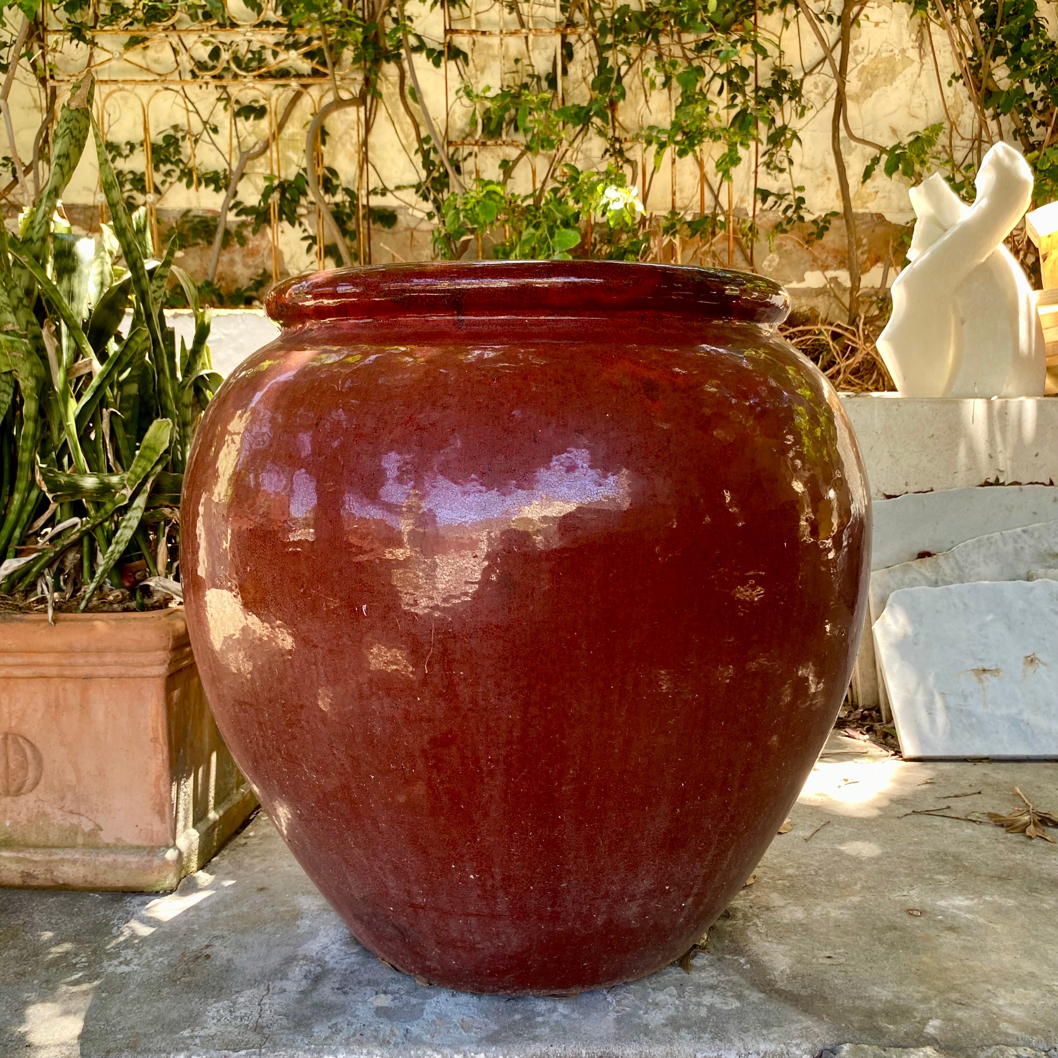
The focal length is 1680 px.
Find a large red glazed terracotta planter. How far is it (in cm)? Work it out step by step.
Location: (526, 605)
Edges: (526, 267), (526, 991)
Apparent span = 991 − 267 = 724 px
Physical span ≈ 77.4 cm
Depth = focal length × physical span / apparent span = 1680 × 77.4 / 724 = 179.6 cm
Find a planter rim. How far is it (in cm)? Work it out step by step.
Location: (524, 294)
Edges: (270, 294), (786, 294)
Apparent span = 786 − 270 = 516 px
Physical span ≈ 55.5 cm
Depth = focal length × physical span / apparent span = 1680 × 55.5 / 516 = 180.7 cm
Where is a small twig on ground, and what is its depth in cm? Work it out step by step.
Location: (940, 815)
Edges: (898, 816), (987, 820)
Apparent span = √((987 − 898)² + (820 − 816)²) = 89 px
Physical span ≈ 13.2 cm
Depth = focal length × physical span / apparent span = 1680 × 13.2 / 89 = 249.2 cm
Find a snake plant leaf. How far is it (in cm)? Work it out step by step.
Location: (136, 271)
Edges: (94, 123), (175, 419)
Apparent span = √((175 − 94)² + (419 − 123)²) = 307 px
Physical span ≈ 41.4 cm
Depth = focal length × physical span / apparent span = 1680 × 41.4 / 307 = 226.6 cm
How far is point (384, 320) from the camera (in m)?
1.83
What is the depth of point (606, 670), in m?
1.76
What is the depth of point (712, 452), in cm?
176.6
